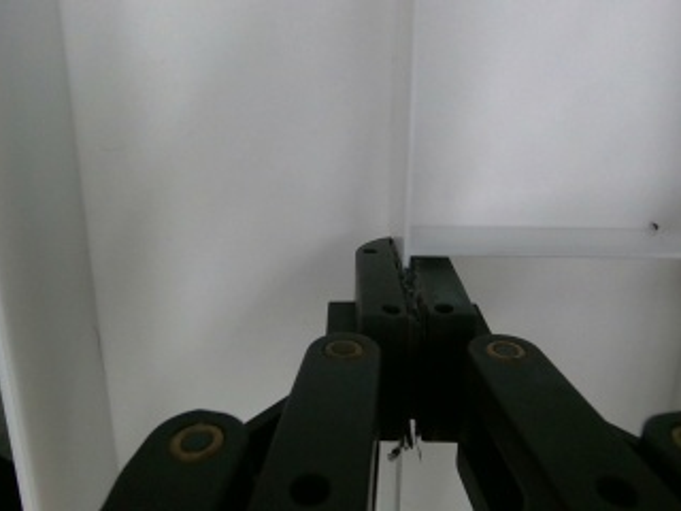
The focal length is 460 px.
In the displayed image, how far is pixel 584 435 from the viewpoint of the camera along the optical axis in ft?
0.178

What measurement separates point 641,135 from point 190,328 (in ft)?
0.582

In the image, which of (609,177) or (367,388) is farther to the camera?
(609,177)

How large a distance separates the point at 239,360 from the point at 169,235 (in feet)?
0.180

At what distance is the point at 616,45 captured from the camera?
145 millimetres

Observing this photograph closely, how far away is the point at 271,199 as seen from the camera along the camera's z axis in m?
0.168

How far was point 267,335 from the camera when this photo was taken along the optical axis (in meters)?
0.178

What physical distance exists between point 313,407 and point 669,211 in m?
0.160

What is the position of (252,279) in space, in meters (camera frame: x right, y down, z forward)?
(-0.033, 0.009, 0.173)

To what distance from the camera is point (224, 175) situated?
0.548ft

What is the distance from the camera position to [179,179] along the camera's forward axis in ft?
0.551

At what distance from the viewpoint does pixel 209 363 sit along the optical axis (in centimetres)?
18.3

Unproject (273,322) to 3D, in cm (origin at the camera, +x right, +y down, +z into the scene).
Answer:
(-2.5, 2.5, 17.7)

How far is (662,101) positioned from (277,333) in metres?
0.157

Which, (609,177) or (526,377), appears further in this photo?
(609,177)

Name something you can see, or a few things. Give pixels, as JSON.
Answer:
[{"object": "cross partition", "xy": [599, 243]}]

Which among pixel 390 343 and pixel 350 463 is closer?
pixel 350 463

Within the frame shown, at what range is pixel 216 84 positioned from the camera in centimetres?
16.1
